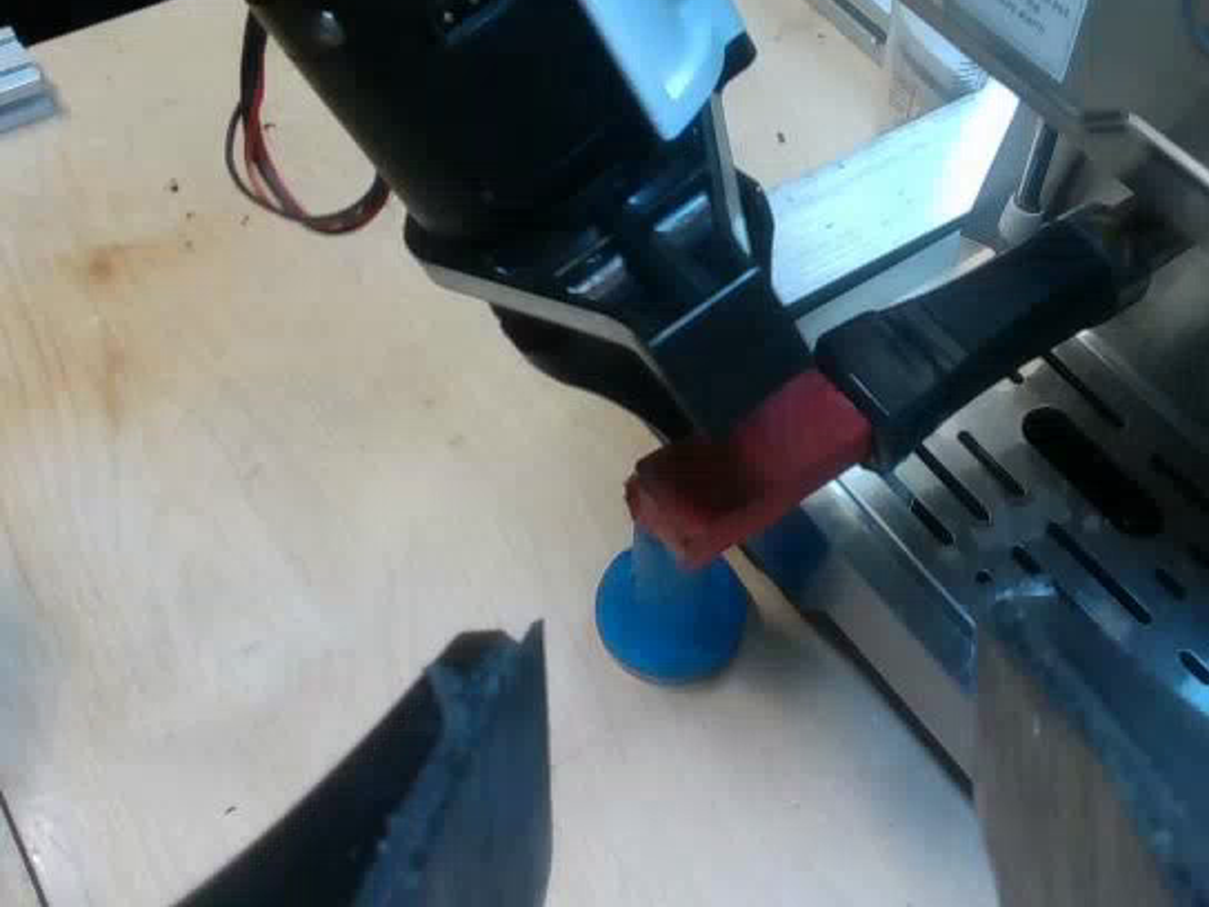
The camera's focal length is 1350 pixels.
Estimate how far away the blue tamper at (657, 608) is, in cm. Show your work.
Physical size: about 5.0 cm
Opposite edges: (601, 587), (740, 640)
Size in pixels = sqrt((740 - 601)^2 + (640 - 587)^2) = 149 px
Depth = focal length * physical size / size in pixels = 1350 * 5.0 / 149 = 45.3 cm
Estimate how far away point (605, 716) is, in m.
0.443
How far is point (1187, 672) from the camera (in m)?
0.403
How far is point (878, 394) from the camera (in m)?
0.279
